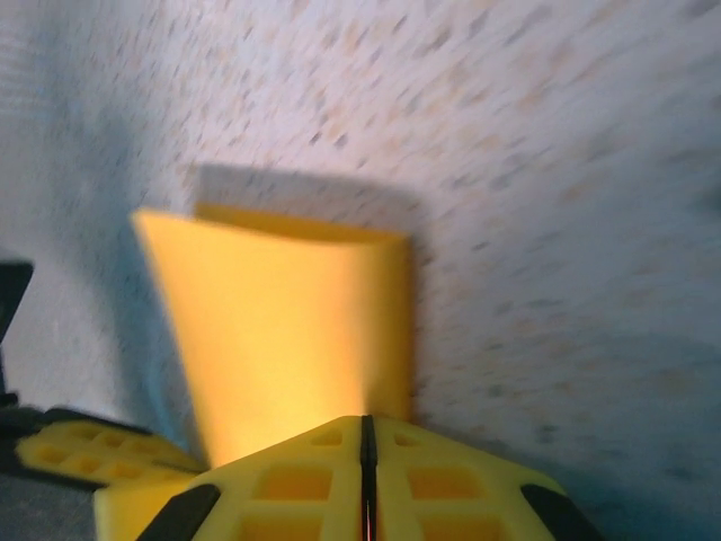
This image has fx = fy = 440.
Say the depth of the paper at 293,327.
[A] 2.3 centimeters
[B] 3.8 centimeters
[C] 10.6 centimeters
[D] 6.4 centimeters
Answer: [C]
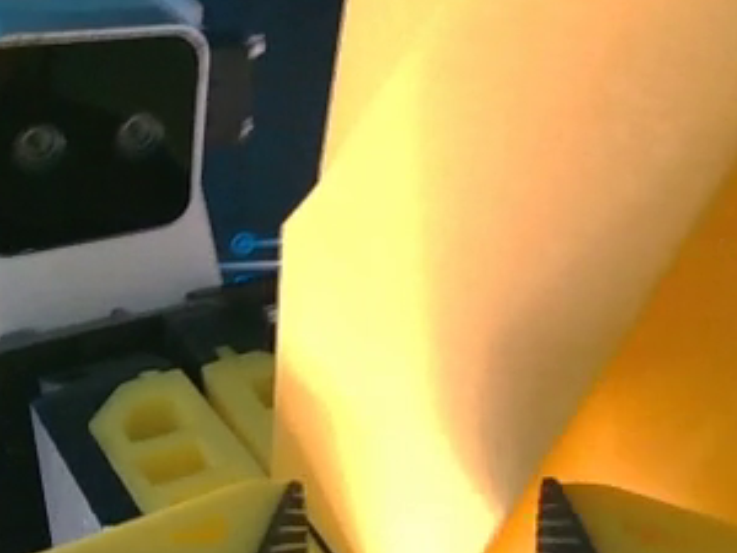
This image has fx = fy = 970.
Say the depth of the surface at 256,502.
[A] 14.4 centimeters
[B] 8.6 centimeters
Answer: [B]
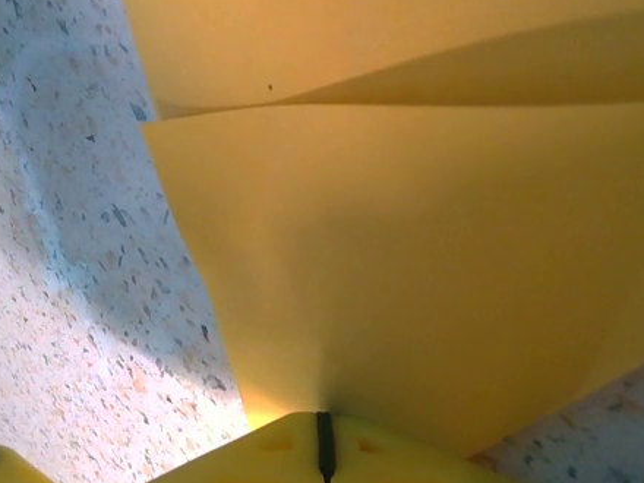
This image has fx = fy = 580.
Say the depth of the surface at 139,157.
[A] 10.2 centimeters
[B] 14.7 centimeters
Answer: [A]
